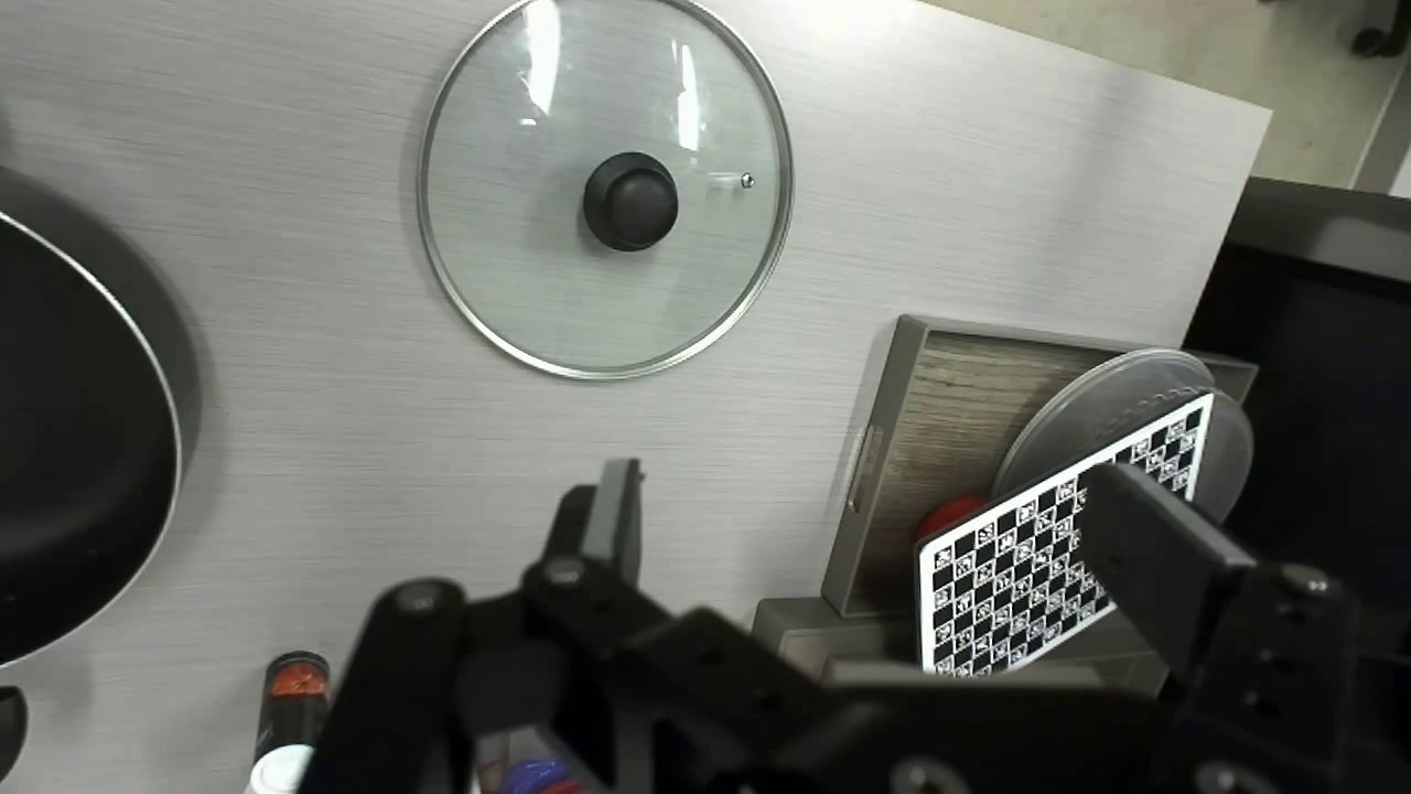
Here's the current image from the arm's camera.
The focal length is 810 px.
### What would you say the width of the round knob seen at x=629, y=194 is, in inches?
2.3 inches

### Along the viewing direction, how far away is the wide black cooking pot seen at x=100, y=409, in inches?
18.1 inches

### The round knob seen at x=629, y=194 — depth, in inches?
19.0 inches

